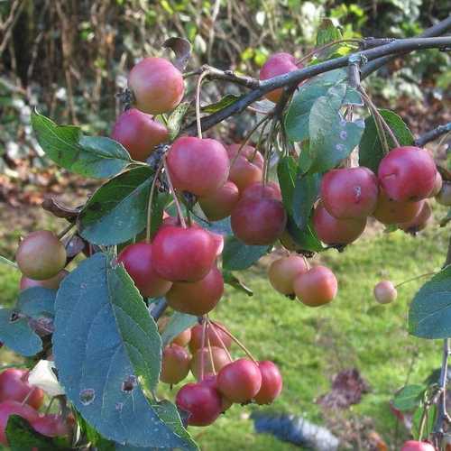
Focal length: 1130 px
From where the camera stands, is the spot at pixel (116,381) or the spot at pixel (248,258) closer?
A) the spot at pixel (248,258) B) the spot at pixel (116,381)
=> B) the spot at pixel (116,381)
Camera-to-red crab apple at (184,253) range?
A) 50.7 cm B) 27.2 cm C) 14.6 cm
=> A) 50.7 cm
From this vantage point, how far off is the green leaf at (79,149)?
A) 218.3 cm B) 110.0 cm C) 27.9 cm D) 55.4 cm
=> D) 55.4 cm
